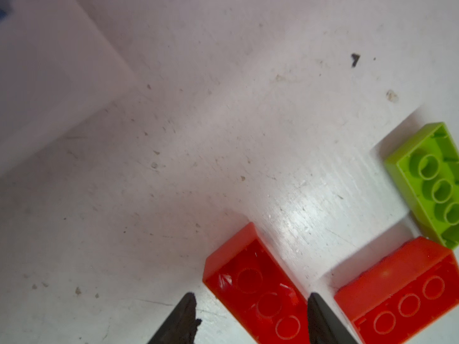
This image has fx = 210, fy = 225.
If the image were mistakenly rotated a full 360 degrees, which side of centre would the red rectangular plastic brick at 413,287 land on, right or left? right
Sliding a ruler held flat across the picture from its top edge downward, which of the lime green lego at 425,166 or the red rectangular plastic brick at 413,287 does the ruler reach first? the lime green lego
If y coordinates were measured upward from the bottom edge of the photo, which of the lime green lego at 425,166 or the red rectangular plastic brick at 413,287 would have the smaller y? the red rectangular plastic brick
